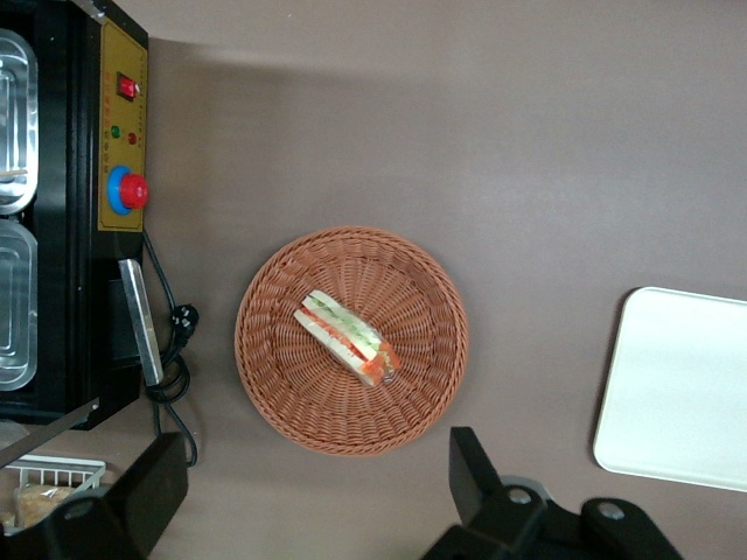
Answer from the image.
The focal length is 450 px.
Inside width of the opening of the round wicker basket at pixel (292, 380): 27.6 cm
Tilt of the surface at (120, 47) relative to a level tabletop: 89°
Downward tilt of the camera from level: 85°
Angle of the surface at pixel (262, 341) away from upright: 35°
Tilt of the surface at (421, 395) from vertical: 49°
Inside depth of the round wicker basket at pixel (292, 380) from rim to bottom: 4.4 cm
